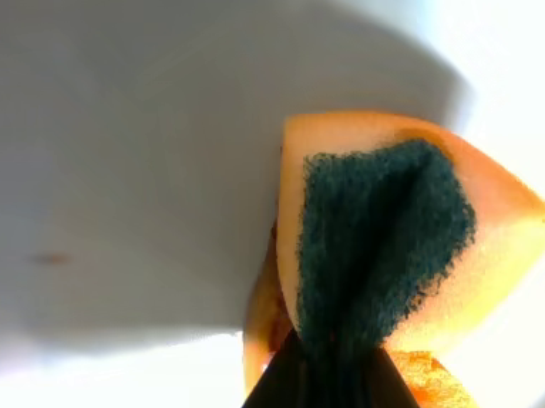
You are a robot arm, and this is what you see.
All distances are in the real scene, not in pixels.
The Euclidean distance from the spot at (67, 331) to the spot at (229, 68) measures 6.0 cm.
Going straight from the spot at (332, 290) to the spot at (298, 138) covers 2.8 cm.
From where the picture was taken, the spot at (103, 225) is about 9.1 cm away.
